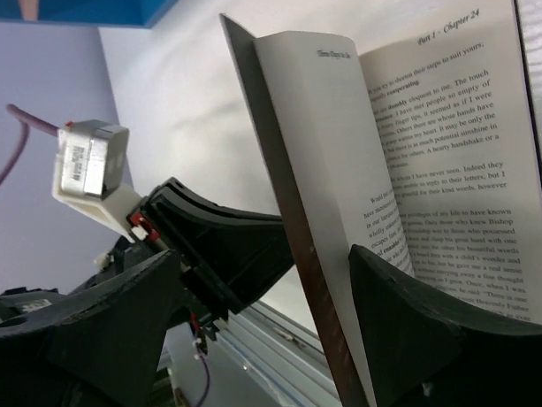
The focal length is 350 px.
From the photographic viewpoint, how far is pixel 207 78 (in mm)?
374

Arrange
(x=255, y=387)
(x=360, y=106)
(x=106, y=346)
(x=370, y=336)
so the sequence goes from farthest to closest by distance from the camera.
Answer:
(x=255, y=387), (x=360, y=106), (x=370, y=336), (x=106, y=346)

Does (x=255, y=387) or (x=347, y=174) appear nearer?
(x=347, y=174)

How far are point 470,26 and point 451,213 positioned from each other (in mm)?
89

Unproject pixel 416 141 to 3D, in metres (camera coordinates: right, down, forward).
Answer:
(0.079, -0.034, 0.188)

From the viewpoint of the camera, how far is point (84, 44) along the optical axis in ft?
2.344

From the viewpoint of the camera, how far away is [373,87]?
205 mm

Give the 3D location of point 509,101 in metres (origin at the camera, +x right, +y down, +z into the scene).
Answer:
(0.103, -0.044, 0.148)

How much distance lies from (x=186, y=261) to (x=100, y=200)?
2.47 inches

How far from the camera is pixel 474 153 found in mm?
165

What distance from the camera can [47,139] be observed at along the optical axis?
2.298ft

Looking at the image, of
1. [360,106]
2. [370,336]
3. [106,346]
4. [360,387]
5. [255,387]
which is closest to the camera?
[106,346]

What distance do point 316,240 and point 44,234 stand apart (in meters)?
0.749

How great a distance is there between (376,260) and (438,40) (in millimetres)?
119

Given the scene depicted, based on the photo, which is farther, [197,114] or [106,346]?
[197,114]

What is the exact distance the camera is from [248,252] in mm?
238

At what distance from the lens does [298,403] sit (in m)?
0.365

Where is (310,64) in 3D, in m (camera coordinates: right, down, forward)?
(0.017, -0.059, 0.149)

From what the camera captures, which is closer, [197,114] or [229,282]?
[229,282]

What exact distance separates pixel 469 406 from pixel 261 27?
286 mm

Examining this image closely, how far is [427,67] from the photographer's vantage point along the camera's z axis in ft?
0.575

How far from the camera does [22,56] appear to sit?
2.175 feet
